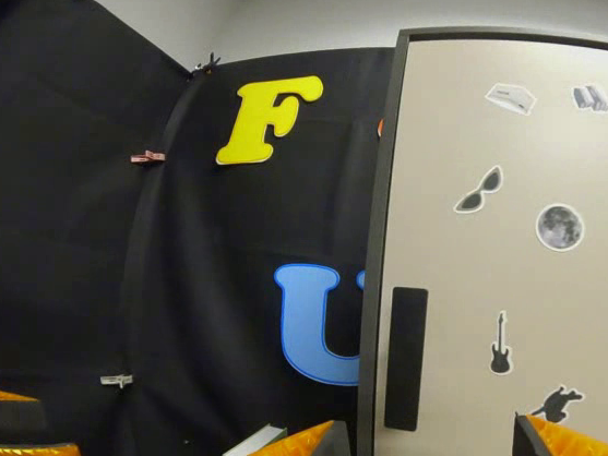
1. Depth ordering question: pixel (x=472, y=75) in front of pixel (x=529, y=140) relative to the camera? Yes or no?
No.
2. Depth ordering question: pixel (x=513, y=280) in front of pixel (x=228, y=74) relative to the camera? Yes or no?
Yes.
3. Depth ordering question: pixel (x=127, y=206) in front of pixel (x=410, y=444) relative to the camera? Yes or no?
No.
4. Range to pixel (x=412, y=178)? A rough figure will do.
Depth: 330 mm.
